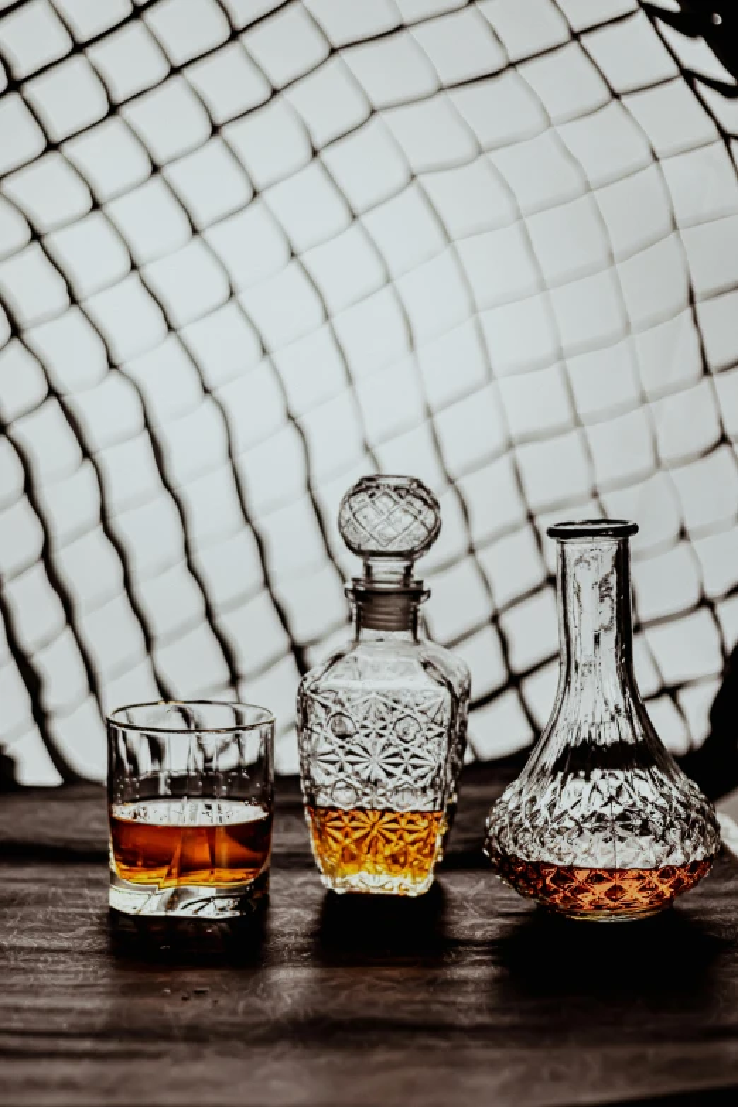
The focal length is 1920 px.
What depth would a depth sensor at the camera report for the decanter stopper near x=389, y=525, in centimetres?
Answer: ~97.9 cm
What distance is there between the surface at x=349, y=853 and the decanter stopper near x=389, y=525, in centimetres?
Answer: ~16.8 cm
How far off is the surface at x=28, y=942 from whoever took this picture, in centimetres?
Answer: ~90.6 cm
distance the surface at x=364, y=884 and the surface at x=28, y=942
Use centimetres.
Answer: ~17.7 cm
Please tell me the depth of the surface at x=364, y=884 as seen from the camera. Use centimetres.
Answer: ~98.5 cm
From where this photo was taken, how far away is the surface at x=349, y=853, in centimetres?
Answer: ~97.9 cm
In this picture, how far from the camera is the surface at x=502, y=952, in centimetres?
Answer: ~89.8 cm
